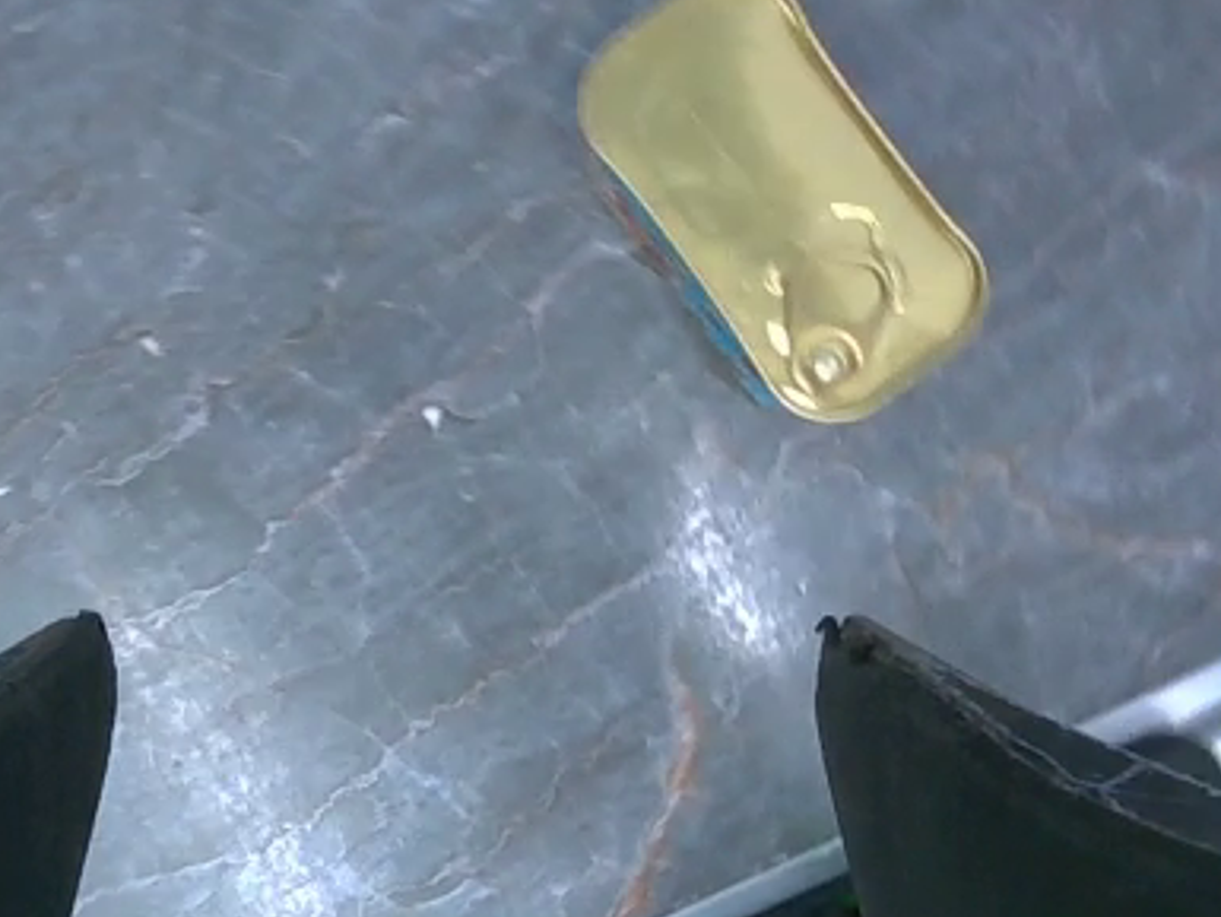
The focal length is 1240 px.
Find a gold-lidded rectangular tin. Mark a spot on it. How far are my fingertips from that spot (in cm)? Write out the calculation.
Where the fingertips would meet: pixel (460, 664), depth ≈ 14.9 cm
Gold-lidded rectangular tin: pixel (826, 268), depth ≈ 27.9 cm
Ahead = object depth − fingertip depth = 27.9 − 14.9 = 13.0 cm
Right of the fingertips ≈ 8.1 cm
Down from the fingertips ≈ -7.5 cm
Straight-line distance = √(ahead² + right² + down²) = √(13.0² + 8.1² + (-7.5)²) = 17.1 cm
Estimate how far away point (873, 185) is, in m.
0.277
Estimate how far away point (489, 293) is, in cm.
33.3
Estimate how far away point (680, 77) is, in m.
0.276
